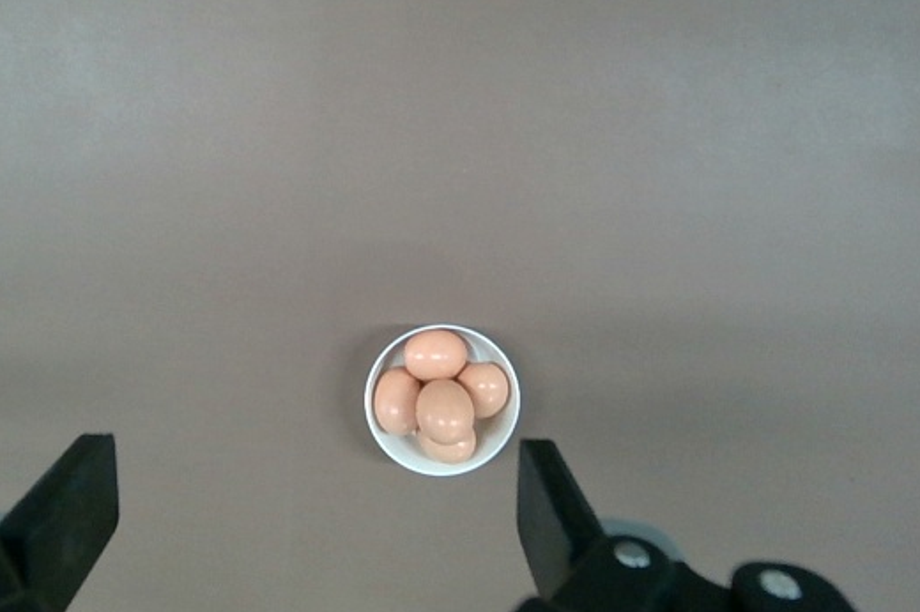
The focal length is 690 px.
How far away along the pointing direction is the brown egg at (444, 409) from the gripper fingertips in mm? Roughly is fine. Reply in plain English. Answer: Only counting the approach direction, the brown egg at (444, 409) is forward of the fingertip plane by 325 mm.
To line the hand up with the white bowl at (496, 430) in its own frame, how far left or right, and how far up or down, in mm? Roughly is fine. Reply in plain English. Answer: To line the gripper up with the white bowl at (496, 430) in its own frame, it should move 114 mm right and 160 mm down.
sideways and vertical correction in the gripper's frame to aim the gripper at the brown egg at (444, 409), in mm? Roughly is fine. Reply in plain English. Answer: In the end effector's frame, pointing the fingers straight at the brown egg at (444, 409) calls for a shift of 70 mm right and 129 mm down.
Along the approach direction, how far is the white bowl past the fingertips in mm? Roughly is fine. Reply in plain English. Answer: For the fingertips to be even with the white bowl, the arm must advance 355 mm.
